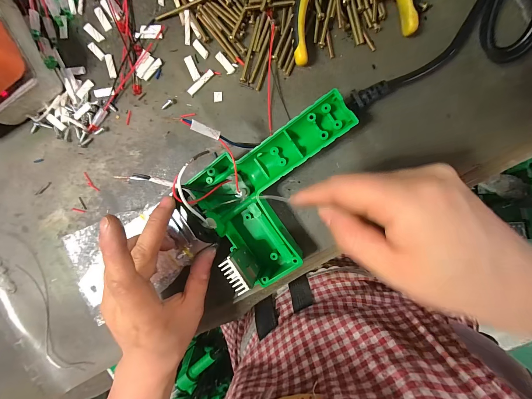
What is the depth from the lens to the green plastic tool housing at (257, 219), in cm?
20.6
